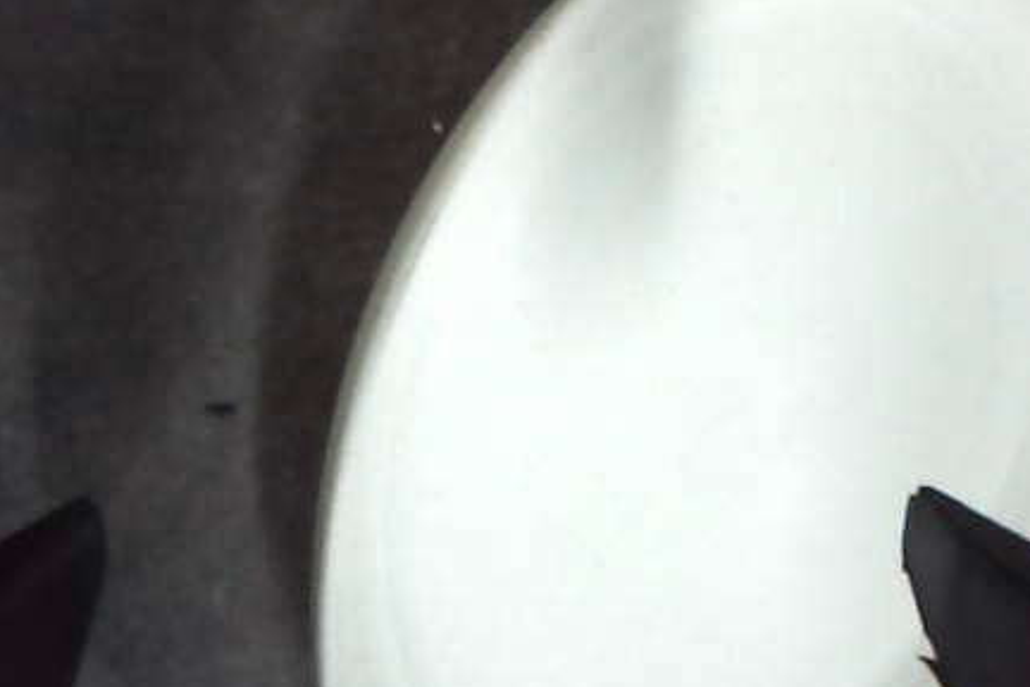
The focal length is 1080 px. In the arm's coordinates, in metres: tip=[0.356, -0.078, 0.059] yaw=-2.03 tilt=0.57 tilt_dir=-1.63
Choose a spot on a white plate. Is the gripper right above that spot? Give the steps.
White plate: pixel (778, 361)
Spot straight below the gripper: (404, 450)
Gap right in the image ≈ 0.072 m
Gap up in the image ≈ 0.002 m
Image right, in the arm's axes = (cos(yaw), sin(yaw)) = (cos(-2.03), sin(-2.03)) = (-0.443, -0.896)
Image up, in the arm's axes = (-sin(yaw), cos(yaw)) = (0.896, -0.443)
Move = gap right × image right + gap up × image up = 0.072 × (-0.443, -0.896) + 0.002 × (0.896, -0.443) = (-0.030, -0.065) m
Goal = tip + move = (0.356, -0.078) + (-0.030, -0.065) = (0.326, -0.143) m
Distance to move = √((-0.030)² + (-0.065)²) = 0.072 m
Lined up (within 0.02 m)? 0.072 ≥ 0.02, so no
